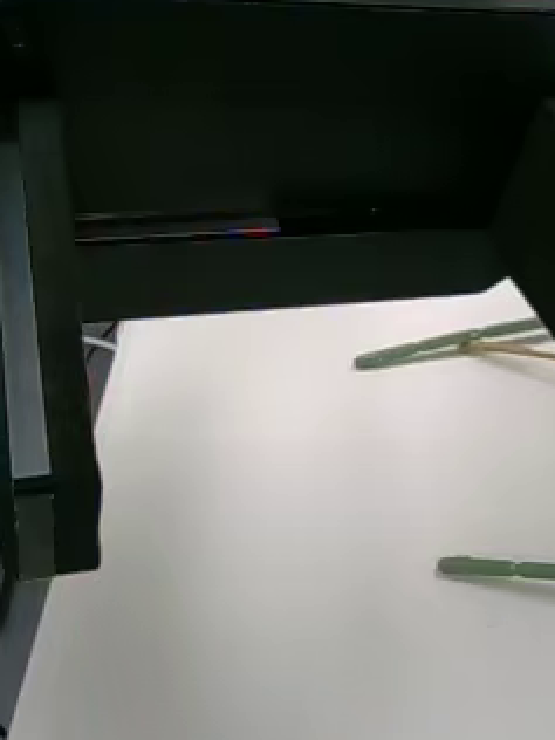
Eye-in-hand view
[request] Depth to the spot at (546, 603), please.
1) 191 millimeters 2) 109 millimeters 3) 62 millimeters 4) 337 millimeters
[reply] 4
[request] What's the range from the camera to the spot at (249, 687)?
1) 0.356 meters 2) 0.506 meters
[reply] 1
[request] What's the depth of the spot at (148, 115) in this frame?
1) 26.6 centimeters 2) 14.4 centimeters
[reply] 2
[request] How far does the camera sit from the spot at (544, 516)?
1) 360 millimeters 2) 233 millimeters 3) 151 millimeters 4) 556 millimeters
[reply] 1
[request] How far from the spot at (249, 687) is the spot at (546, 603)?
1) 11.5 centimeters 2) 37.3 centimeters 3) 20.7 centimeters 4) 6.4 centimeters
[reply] 1
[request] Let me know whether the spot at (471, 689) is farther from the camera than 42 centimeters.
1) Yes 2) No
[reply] 2
